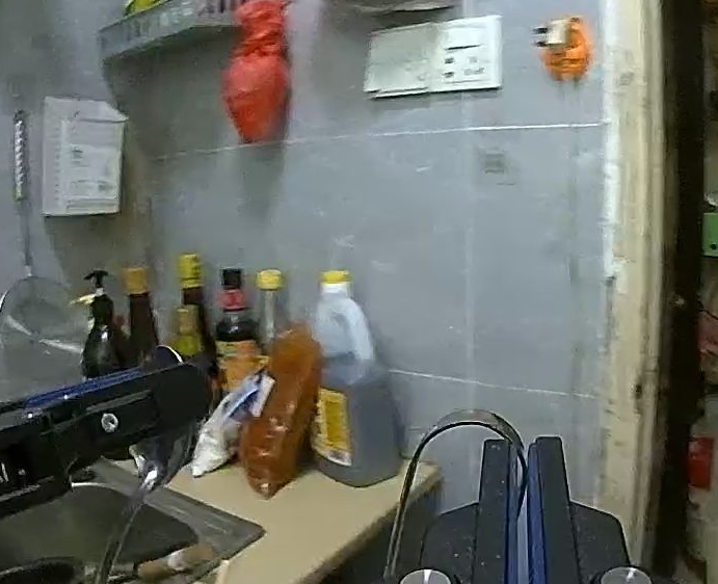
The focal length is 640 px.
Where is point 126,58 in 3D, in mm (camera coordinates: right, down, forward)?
(-395, -368, 945)

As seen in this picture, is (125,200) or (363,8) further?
(125,200)

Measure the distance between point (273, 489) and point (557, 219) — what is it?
18.10 inches

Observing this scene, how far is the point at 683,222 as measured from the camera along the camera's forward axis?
4.503ft

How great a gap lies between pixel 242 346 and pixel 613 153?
54.8 cm

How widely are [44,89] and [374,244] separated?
56.2cm

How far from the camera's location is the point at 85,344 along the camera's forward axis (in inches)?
36.76

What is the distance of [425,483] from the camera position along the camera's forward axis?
76.9 centimetres

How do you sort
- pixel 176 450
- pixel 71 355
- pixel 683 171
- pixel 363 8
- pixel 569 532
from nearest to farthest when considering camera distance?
pixel 569 532
pixel 176 450
pixel 363 8
pixel 71 355
pixel 683 171

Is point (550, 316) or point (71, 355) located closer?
point (550, 316)

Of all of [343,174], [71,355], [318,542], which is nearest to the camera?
[318,542]

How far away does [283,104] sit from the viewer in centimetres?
83.2

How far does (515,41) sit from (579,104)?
0.103 m

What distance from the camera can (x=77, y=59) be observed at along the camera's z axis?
88.6cm

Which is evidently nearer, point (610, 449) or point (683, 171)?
point (610, 449)

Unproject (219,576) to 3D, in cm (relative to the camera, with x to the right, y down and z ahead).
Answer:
(-14.9, 27.4, 57.8)

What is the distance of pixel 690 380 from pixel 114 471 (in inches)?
48.84

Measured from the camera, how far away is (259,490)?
0.754 m

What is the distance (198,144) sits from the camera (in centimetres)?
95.7

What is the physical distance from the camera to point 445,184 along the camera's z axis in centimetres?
72.9

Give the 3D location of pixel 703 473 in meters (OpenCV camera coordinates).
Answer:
(0.842, 0.463, 1.381)

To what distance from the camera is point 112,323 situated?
862mm

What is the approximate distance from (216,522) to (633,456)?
483 millimetres
